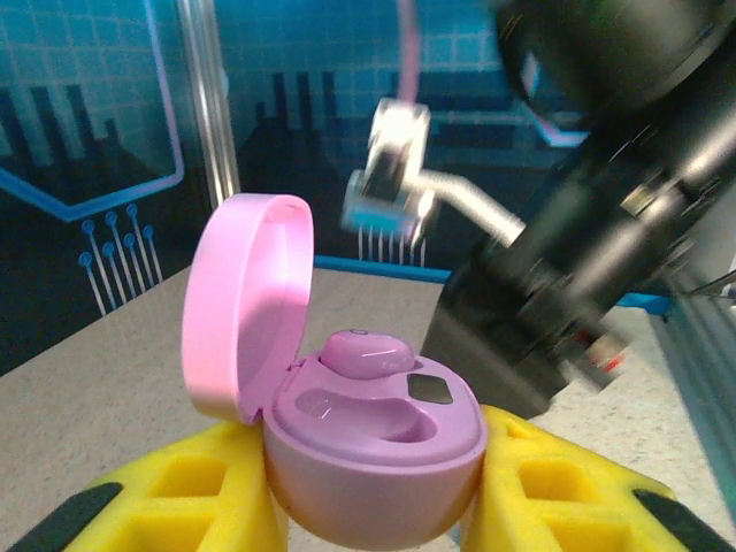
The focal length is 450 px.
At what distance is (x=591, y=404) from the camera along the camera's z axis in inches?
16.96

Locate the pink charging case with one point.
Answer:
[380,455]

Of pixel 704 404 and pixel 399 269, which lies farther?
pixel 399 269

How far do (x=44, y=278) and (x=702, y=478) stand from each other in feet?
2.299

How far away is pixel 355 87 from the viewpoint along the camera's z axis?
0.668 m

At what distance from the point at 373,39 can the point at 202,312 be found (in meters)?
0.665

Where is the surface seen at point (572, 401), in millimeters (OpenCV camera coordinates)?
(200, 124, 435)

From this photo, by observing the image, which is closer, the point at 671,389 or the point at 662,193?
the point at 662,193

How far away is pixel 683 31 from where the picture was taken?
13.3 cm

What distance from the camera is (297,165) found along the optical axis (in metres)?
0.753

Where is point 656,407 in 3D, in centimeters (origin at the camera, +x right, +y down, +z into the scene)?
(27.6, 12.7, 42.3)

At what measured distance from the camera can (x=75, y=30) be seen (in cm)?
53.7

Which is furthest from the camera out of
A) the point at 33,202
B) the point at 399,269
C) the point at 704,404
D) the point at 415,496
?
the point at 399,269

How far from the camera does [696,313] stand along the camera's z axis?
1.878ft

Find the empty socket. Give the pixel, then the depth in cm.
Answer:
[339, 412], 7.0 cm

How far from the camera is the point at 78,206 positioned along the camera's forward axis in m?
0.570

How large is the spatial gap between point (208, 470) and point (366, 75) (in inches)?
26.42

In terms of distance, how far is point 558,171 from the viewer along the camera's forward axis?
18.9 cm

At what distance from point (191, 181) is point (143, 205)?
0.359 ft
